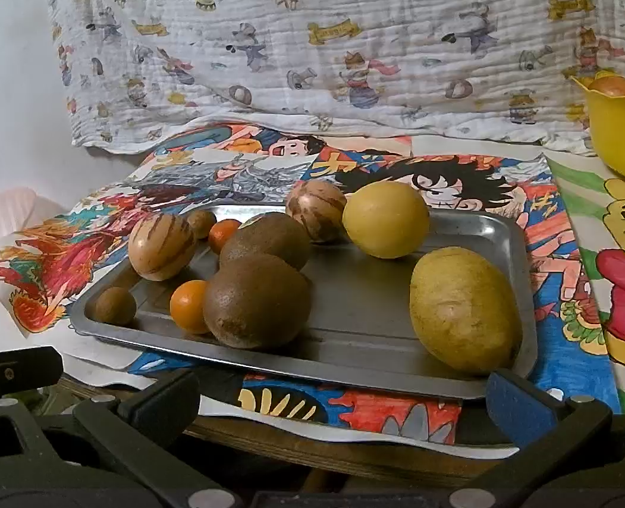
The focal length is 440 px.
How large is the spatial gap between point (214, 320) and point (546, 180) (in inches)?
12.98

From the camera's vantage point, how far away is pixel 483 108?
536mm

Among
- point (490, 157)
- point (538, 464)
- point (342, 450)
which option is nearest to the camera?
point (538, 464)

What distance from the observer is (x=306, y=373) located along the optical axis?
0.703 feet

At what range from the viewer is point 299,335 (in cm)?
26.6

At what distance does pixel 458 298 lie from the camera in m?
0.198

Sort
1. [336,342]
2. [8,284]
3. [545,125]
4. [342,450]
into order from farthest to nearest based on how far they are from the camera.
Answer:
[545,125] > [8,284] > [336,342] > [342,450]

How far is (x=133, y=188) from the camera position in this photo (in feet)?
1.662

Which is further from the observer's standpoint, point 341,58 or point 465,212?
point 341,58

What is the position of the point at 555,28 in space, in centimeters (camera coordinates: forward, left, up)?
(43.9, -29.4, 28.2)

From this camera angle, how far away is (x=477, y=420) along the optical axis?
184 mm

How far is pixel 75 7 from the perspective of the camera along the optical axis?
646 millimetres

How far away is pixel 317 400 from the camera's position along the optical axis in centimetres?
21.4

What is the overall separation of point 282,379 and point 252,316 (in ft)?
0.124

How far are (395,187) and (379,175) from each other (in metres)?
0.165

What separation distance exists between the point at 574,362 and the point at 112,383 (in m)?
0.257

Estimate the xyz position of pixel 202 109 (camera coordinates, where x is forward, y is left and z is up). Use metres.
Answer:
(0.667, 0.176, 0.229)

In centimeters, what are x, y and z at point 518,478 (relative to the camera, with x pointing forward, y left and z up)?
(5.5, -3.0, -3.4)

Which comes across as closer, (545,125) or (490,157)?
(490,157)

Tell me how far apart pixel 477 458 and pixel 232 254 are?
195 mm

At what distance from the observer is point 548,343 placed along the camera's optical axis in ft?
0.672

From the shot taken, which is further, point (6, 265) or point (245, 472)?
point (6, 265)

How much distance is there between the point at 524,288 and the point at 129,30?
713mm
